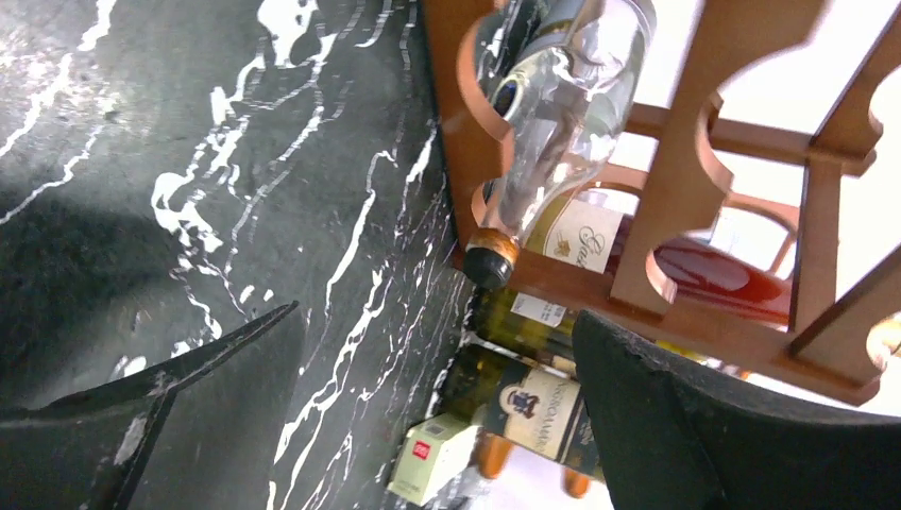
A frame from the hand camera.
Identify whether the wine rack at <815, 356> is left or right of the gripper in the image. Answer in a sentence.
The lateral correction needed for the wine rack is to the right.
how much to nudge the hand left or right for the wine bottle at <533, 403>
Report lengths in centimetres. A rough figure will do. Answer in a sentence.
I need to move sideways to line up with the wine bottle at <533, 403>, and the move is 8 cm right.
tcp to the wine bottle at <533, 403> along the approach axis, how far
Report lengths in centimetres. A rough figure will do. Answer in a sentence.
Looking down the gripper's axis, the fingertips are behind the wine bottle at <533, 403> by 8 cm.
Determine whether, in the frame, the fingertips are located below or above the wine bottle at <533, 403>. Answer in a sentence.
In the frame, the fingertips are above the wine bottle at <533, 403>.
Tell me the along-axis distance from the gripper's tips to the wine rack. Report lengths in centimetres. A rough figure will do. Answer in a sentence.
The approach-axis offset between the TCP and the wine rack is 5 cm.
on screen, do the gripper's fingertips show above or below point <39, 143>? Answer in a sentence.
The gripper's fingertips appear below point <39, 143> in the picture.
